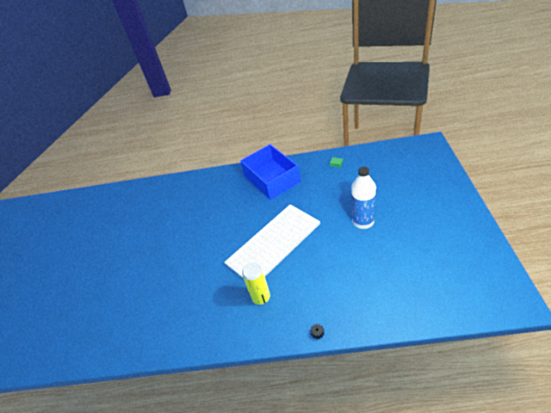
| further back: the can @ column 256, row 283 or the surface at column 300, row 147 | surface at column 300, row 147 |
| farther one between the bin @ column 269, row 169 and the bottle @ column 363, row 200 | bin |
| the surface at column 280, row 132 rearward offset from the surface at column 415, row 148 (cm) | 128 |
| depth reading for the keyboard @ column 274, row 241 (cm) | 121 |
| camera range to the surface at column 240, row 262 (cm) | 117 |
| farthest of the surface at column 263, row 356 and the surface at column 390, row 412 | surface at column 390, row 412 |
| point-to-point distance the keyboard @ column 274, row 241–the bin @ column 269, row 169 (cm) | 36 |
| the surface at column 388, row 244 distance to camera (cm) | 115 |
